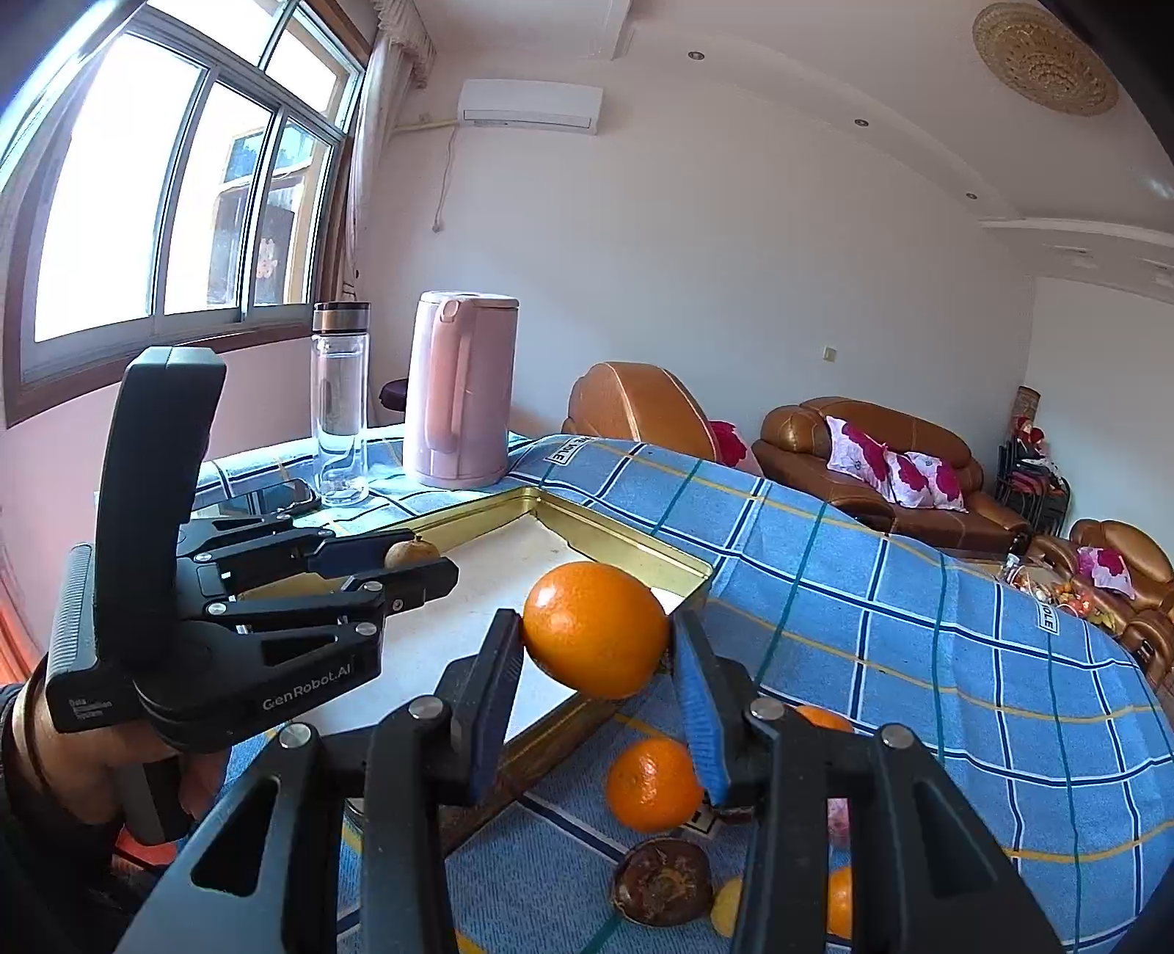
**Imagine someone sliding the cloth at (845,617) over to the dark wrinkled fruit at (662,886). Right or left, in the image?**
left

**Tell me whether the orange at (593,624) needs to go down or up in the image to reach the dark wrinkled fruit at (662,886).**
down

**If the cloth at (845,617) stays put, which way does the orange at (593,624) go to reach it, right or left?**
right

